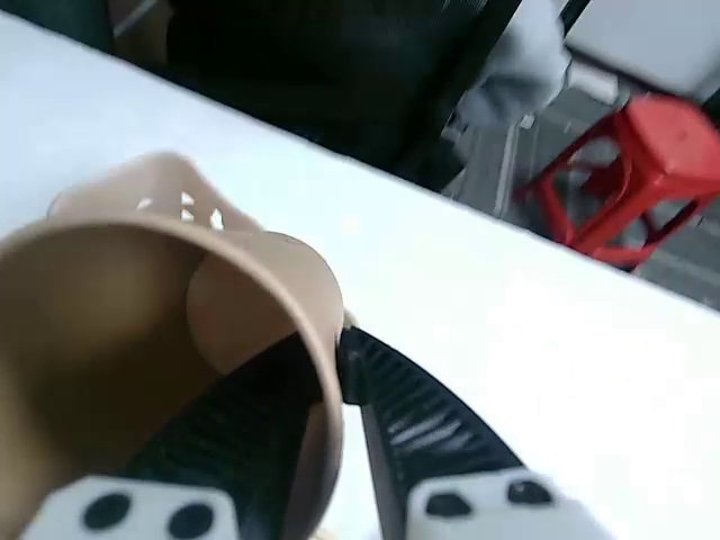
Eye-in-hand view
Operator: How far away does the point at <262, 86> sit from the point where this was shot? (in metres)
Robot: 0.62m
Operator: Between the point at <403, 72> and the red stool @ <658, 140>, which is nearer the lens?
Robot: the point at <403, 72>
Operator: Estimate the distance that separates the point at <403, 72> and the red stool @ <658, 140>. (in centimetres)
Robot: 86cm
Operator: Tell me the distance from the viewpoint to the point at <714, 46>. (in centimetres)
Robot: 173cm
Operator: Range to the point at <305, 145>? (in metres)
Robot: 0.50m
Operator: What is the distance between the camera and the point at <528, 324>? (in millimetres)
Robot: 457mm
